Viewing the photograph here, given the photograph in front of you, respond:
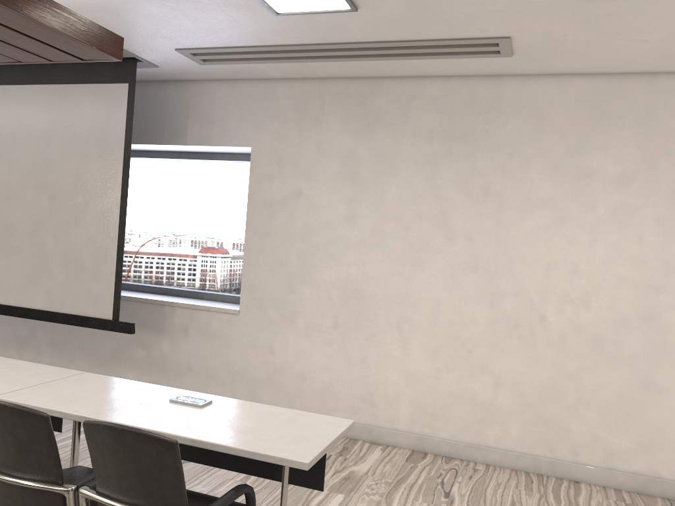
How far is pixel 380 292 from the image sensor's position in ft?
15.4

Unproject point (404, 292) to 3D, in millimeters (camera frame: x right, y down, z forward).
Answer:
(531, 309, 4636)

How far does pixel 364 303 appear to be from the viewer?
15.5 ft

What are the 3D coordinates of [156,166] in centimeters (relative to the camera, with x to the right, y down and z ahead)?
(-182, -87, 588)

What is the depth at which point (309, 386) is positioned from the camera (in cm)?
489

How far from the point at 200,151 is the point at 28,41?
272 centimetres

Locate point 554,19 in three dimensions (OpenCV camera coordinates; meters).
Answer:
(1.22, -1.32, 3.29)

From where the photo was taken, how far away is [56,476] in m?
2.09

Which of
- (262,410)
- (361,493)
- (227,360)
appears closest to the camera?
(262,410)

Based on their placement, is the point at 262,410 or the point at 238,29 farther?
the point at 238,29

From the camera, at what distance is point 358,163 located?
15.6ft

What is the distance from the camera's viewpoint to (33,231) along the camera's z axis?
5.03 meters

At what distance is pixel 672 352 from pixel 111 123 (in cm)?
456

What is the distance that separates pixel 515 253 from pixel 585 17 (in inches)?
68.2

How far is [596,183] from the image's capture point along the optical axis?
4.19m

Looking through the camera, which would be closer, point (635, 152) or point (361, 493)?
point (361, 493)

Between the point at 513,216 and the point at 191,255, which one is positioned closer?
the point at 513,216

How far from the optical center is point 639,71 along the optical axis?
407 cm

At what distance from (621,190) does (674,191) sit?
0.33 m

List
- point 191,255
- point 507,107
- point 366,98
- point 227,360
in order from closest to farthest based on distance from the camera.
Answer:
point 507,107 → point 366,98 → point 227,360 → point 191,255

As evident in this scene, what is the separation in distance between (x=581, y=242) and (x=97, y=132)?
389 cm

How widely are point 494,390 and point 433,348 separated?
0.55 m

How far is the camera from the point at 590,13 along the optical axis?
3176 millimetres
